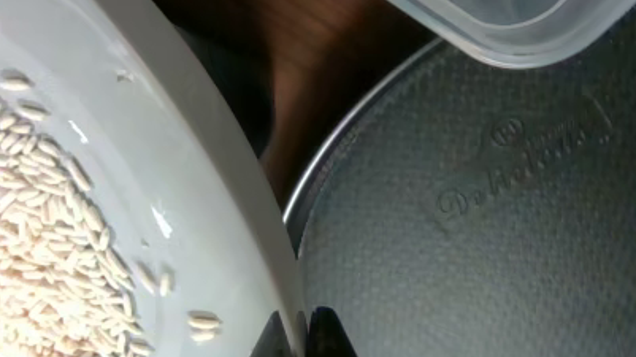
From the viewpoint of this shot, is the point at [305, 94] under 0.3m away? yes
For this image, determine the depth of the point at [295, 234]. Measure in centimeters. About 25.7cm.
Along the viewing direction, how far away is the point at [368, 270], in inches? 10.4in.
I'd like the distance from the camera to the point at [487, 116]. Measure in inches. That's 8.6in.
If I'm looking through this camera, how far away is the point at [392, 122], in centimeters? Looks like 22.4cm.
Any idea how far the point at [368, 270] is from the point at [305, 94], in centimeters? About 9.6cm.
